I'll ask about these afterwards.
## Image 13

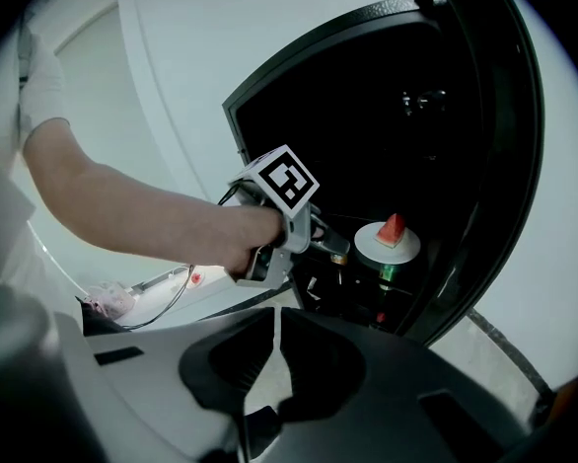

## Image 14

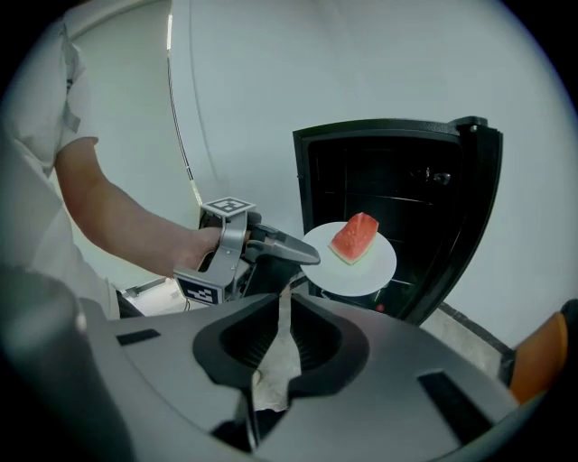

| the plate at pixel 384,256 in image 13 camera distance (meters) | 0.285 |
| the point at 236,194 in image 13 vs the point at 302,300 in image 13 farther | point at 302,300 in image 13 |
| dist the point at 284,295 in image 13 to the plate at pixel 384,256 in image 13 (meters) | 0.781 |
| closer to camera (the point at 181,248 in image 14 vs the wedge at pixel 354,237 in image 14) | point at 181,248 in image 14 |
